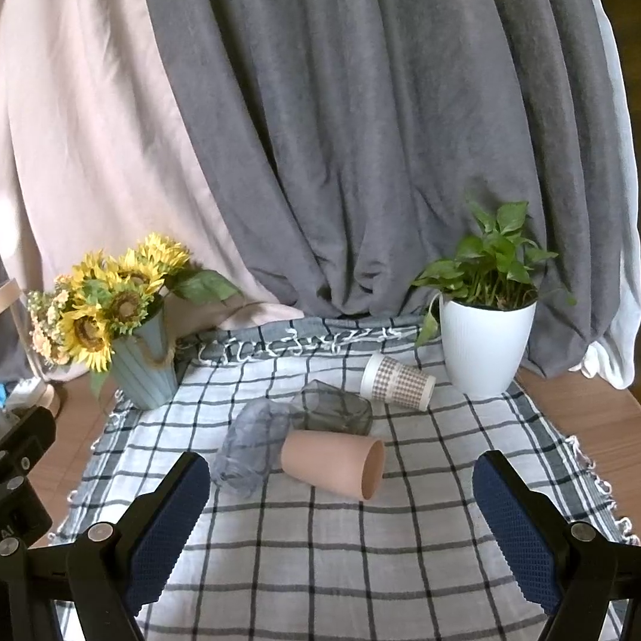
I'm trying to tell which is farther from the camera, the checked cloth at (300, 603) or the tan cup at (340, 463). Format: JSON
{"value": "tan cup"}
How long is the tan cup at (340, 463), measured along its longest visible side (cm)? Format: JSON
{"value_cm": 11.9}
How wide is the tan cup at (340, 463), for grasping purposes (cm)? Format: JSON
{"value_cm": 6.6}
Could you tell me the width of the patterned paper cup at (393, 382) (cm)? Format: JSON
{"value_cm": 5.6}
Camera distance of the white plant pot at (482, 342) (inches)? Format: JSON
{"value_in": 18.1}
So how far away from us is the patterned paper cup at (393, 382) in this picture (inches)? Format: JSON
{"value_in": 19.7}
